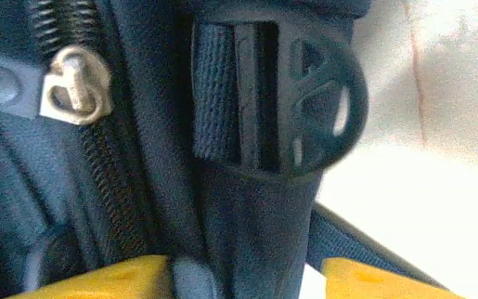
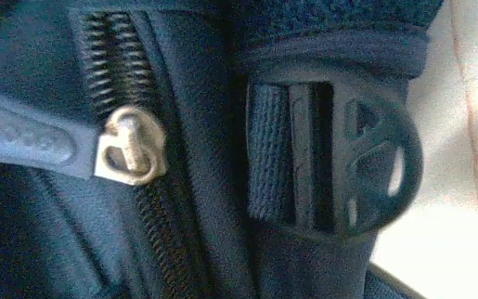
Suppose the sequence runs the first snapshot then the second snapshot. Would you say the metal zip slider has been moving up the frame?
no

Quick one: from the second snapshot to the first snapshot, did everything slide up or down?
up

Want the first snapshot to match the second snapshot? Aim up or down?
up

